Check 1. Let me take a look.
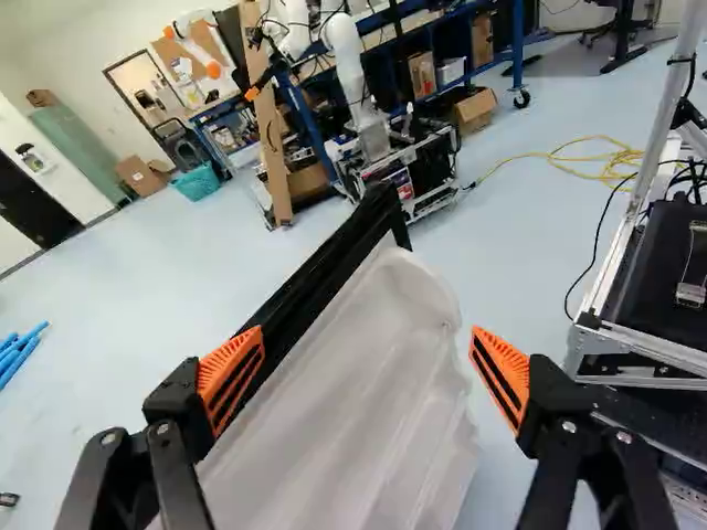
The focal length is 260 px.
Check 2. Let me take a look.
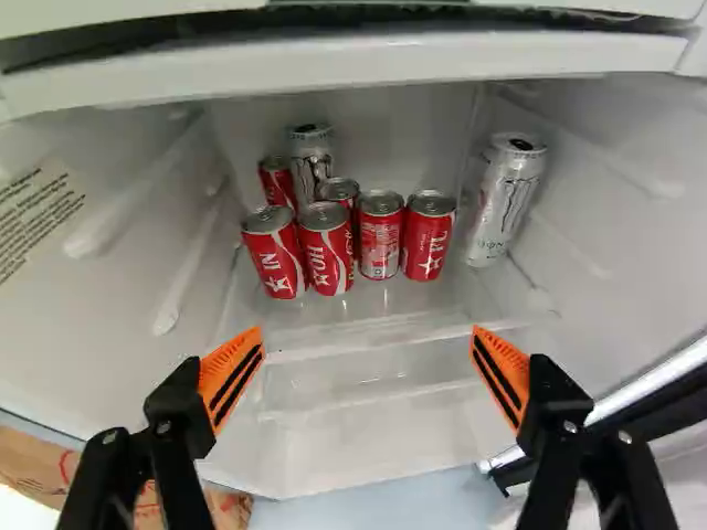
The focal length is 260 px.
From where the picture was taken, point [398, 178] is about 0.45 m away.
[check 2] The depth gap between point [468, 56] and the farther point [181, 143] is 0.15 m.
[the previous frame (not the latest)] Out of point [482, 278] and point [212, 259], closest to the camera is point [482, 278].
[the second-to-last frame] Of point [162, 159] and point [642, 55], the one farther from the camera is point [162, 159].
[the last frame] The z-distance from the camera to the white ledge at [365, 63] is 0.12 m.
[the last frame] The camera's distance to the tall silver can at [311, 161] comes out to 0.33 m.
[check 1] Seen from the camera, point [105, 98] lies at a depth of 4.83 m.
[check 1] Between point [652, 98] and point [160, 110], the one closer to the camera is point [652, 98].
